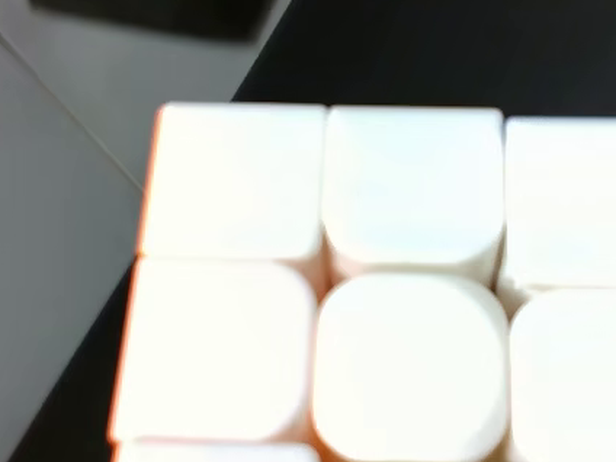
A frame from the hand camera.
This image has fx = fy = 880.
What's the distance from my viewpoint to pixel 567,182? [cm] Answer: It's roughly 9.0 centimeters from the lens.
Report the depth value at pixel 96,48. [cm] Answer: Looks like 60.8 centimeters.
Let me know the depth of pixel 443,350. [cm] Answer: The camera is 8.1 centimeters from pixel 443,350.
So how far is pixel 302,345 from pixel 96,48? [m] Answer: That's roughly 0.558 meters.
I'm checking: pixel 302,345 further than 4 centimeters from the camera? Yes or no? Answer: yes
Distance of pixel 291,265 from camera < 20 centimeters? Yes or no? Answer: yes
